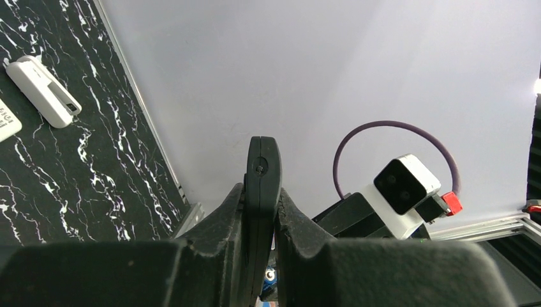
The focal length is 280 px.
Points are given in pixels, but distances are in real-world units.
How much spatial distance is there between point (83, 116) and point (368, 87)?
2.091 feet

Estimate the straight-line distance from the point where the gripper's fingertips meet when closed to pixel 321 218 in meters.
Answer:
0.110

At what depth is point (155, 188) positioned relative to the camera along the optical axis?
670 mm

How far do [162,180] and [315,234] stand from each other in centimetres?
68.9

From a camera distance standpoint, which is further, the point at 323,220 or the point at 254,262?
the point at 323,220

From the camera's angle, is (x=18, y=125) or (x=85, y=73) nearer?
(x=18, y=125)

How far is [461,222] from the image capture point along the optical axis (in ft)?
2.667

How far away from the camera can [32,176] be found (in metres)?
0.382

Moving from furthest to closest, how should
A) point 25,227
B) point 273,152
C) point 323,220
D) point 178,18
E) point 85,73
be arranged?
point 178,18 → point 85,73 → point 25,227 → point 323,220 → point 273,152

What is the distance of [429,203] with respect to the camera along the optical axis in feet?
0.771

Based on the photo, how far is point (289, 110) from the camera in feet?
2.430

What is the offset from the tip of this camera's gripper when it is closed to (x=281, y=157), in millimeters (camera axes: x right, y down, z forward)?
(48, -15, 639)

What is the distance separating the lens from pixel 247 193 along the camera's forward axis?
0.336 feet

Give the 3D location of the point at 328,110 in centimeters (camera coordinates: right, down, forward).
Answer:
(16.8, -12.0, 73.1)

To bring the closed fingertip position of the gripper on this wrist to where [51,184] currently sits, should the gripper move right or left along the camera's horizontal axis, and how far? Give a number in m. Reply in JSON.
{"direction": "left", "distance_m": 0.317}

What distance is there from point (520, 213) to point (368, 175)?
453 millimetres

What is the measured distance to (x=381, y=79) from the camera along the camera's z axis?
2.265 ft

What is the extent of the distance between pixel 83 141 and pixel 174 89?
12.38 inches

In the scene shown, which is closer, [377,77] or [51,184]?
[51,184]

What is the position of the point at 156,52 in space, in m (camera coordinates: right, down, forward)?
(-0.287, -0.273, 0.722)

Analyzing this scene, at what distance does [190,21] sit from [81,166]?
0.436 meters

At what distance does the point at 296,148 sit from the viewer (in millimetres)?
775

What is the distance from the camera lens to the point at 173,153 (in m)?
0.817

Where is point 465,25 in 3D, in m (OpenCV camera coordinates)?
(0.463, -0.303, 0.631)

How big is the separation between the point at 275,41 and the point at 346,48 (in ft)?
0.575

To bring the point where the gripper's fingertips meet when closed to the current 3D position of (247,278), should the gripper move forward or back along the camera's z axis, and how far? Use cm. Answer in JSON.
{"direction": "back", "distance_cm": 3.5}

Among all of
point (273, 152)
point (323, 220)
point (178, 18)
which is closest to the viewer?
point (273, 152)
